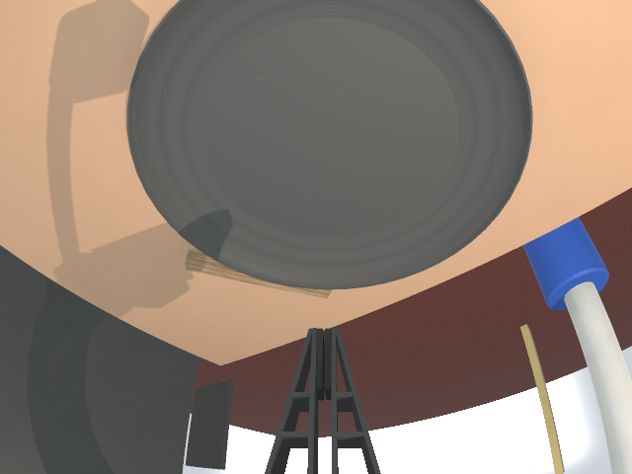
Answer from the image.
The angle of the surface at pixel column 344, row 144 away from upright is 90°.
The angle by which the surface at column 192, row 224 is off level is 35°.
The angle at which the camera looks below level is 42°.
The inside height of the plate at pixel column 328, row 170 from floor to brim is 2 cm.
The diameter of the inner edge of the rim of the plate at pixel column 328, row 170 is 26 cm.
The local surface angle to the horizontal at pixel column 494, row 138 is 22°.
